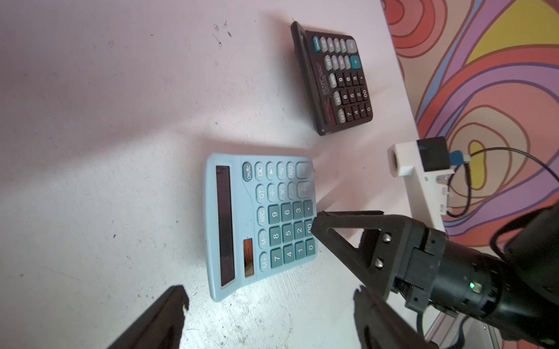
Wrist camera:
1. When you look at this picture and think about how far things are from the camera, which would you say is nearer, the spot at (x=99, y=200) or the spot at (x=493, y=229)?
spot at (x=99, y=200)
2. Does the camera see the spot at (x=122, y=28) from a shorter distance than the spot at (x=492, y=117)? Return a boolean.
True
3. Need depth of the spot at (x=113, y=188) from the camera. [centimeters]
17.7
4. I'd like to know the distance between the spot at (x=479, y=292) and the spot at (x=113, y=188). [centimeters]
31.3
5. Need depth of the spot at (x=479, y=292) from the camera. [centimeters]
18.8
